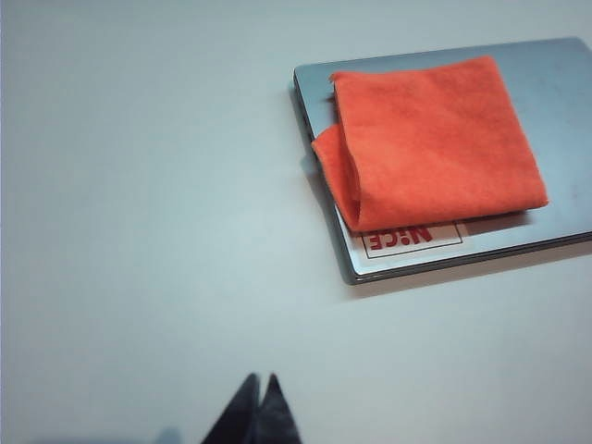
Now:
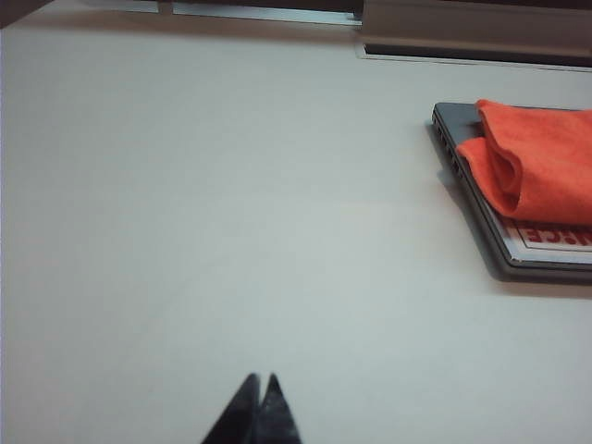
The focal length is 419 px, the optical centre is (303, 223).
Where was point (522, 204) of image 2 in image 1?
[361, 222]
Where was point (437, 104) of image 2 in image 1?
[297, 70]
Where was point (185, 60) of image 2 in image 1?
[7, 25]
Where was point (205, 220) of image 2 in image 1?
[77, 277]
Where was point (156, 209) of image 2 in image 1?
[23, 274]
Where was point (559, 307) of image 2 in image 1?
[395, 303]
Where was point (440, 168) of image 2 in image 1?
[303, 154]
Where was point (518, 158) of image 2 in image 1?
[358, 173]
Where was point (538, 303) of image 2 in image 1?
[379, 303]
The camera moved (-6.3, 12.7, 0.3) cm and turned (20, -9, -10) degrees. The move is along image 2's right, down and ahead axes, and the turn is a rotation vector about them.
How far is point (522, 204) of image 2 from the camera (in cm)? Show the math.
Match in image 1: (361, 222)
Lens distortion: small
Corrected for the turn = (361, 222) rotated by (-20, 9, 10) degrees = (422, 395)
Shift in y = 395 - 204 = 191 px
Pixels from centre = 395 - 223 = 172 px
Depth = (focal length * move down - pixels from centre * move ahead) / shift = (419 * 12.7 - 172 * 0.3) / 191 = (5321.3 - 51.6) / 191 = 5269.7 / 191 = 27.6 cm
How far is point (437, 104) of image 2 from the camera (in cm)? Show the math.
Match in image 1: (297, 70)
Lens distortion: small
Corrected for the turn = (297, 70) rotated by (-20, 9, 10) degrees = (375, 228)
Shift in y = 228 - 104 = 124 px
Pixels from centre = 228 - 223 = 5 px
Depth = (focal length * move down - pixels from centre * move ahead) / shift = (419 * 12.7 - 5 * 0.3) / 124 = (5321.3 - 1.5) / 124 = 5319.8 / 124 = 42.9 cm
